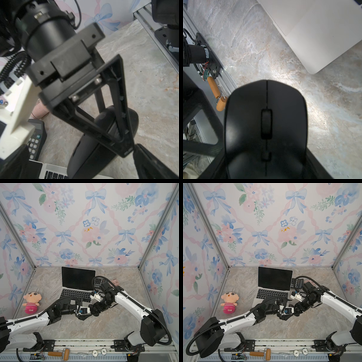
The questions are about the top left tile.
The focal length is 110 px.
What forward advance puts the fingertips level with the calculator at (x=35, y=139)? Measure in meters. 0.191 meters more.
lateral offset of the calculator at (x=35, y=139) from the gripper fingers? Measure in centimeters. That's 15.5 centimeters to the left.
